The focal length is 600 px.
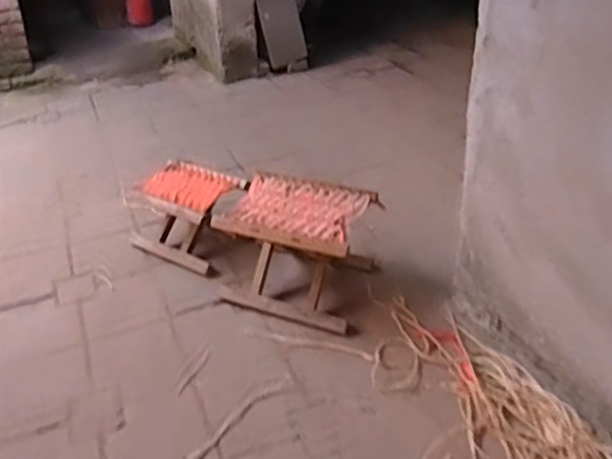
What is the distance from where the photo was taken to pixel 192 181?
5.498 feet

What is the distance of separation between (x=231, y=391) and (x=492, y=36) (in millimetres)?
880

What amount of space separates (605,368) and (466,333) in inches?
13.24

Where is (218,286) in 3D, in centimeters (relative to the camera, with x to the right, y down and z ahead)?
(-23.6, 13.6, 157.9)

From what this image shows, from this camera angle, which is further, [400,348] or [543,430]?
[400,348]

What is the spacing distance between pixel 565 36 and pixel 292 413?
86.1 centimetres

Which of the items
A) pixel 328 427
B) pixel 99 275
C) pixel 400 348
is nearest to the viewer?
pixel 328 427

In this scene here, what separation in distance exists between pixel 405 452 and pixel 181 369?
1.569 feet

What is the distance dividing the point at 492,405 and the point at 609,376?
0.22 meters

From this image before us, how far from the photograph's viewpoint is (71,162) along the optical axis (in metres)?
2.17

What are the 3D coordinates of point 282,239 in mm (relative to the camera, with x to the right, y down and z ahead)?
(-62, 12, 1375)

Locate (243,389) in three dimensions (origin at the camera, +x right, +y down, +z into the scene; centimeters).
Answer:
(-14.3, 32.1, 132.9)

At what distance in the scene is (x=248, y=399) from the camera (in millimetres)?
1310

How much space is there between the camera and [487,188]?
129.8 cm

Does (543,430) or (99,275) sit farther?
(99,275)

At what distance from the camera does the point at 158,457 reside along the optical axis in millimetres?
1184

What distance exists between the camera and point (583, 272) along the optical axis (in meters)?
1.15

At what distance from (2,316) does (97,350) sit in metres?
0.32

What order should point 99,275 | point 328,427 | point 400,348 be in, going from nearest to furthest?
point 328,427 < point 400,348 < point 99,275

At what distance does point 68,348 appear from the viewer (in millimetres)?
1410

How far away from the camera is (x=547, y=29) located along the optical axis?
1.03 m

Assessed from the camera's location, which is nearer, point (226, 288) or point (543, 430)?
point (543, 430)

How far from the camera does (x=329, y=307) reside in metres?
1.53
